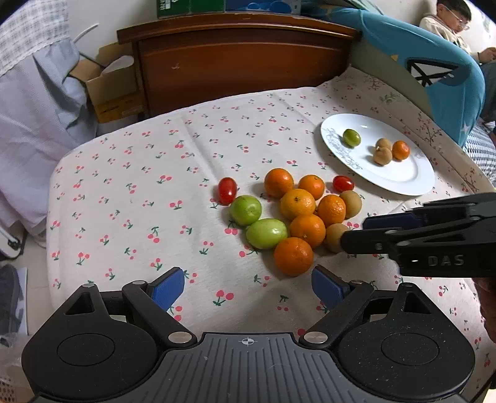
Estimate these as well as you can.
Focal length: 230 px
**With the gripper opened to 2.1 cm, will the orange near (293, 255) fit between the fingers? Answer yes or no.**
no

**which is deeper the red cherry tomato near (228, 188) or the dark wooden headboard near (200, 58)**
dark wooden headboard

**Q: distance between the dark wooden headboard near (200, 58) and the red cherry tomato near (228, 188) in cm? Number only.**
28.5

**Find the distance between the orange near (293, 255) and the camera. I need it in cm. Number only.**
18.1

